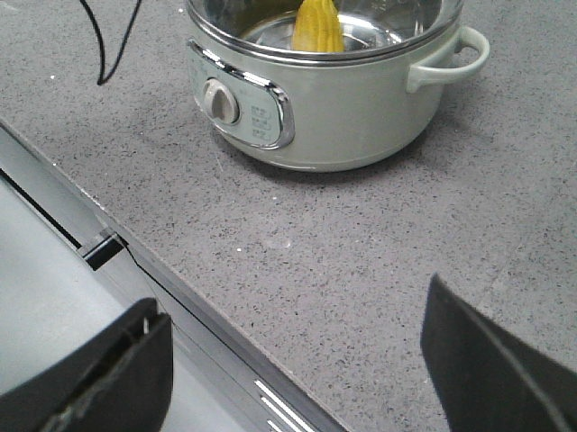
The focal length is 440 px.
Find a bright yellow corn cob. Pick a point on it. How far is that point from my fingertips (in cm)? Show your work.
Where the fingertips would meet: pixel (297, 327), depth ~ 11.7 cm
Bright yellow corn cob: pixel (317, 33), depth ~ 40.6 cm
Ahead = object depth - fingertip depth = 40.6 - 11.7 = 28.9 cm
Right of the fingertips ~ 2.6 cm
Down from the fingertips ~ -18.9 cm
Distance = sqrt(ahead**2 + right**2 + down**2) = sqrt(28.9**2 + 2.6**2 + (-18.9)**2) = 34.6 cm
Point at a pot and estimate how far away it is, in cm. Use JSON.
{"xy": [303, 112], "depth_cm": 34.5}
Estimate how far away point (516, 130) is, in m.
0.46
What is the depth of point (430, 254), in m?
0.37
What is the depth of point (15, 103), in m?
0.50
